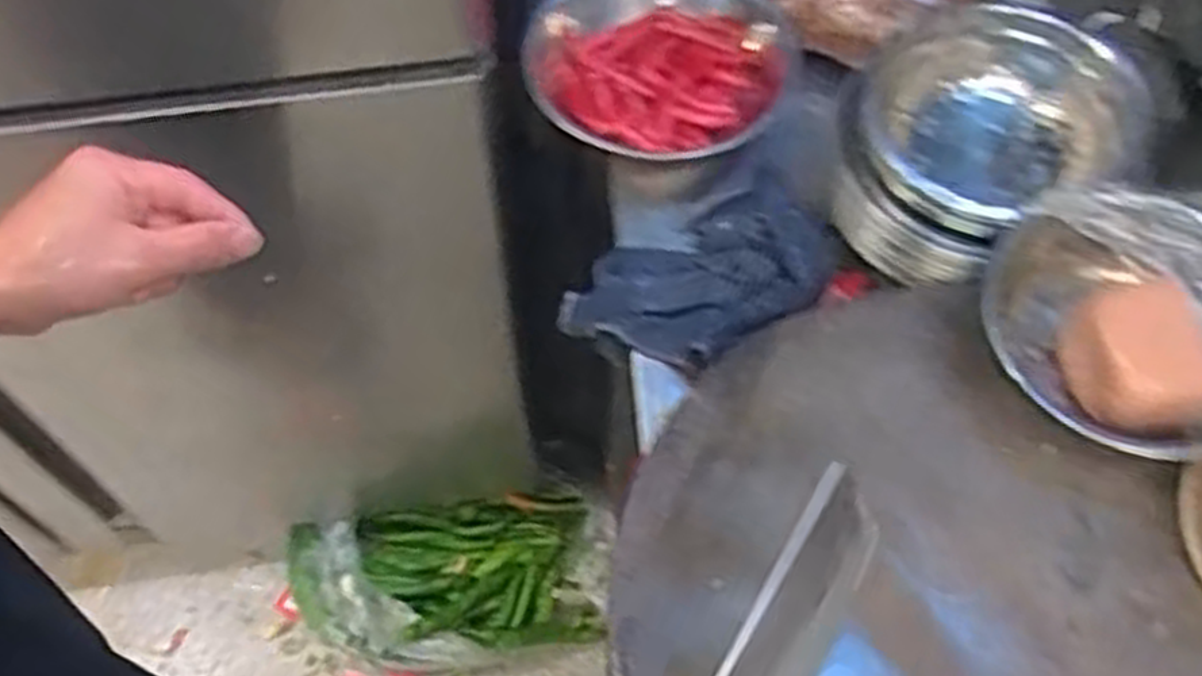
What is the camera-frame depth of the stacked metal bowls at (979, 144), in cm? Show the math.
Edge pixels: (836, 134), (1163, 134)
Actual span parallel to the image plane ≈ 20.5 cm
Apparent span = 1163 − 836 = 327 px
Focal length ≈ 1050 px
Distance from the camera = focal length × actual span / apparent span = 1050 × 20.5 / 327 = 65.8 cm
